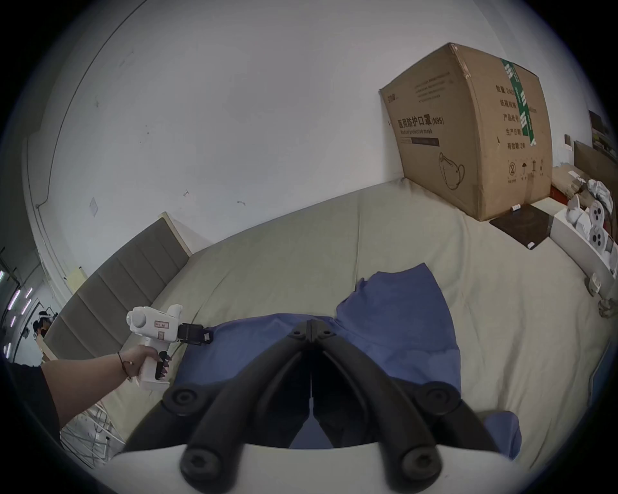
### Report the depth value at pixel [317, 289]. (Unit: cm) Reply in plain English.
Around 41.4cm.

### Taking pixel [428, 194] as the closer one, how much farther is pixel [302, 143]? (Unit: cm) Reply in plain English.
About 22.9cm further away.

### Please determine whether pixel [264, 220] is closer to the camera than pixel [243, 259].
no

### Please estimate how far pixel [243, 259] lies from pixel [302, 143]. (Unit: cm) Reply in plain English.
I'd say 63.5cm.

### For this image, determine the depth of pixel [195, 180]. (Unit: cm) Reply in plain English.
It's about 93.5cm away.

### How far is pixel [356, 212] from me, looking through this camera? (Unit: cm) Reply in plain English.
The depth is 69.7cm.

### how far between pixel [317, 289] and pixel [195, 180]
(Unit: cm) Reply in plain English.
It's about 101.9cm.

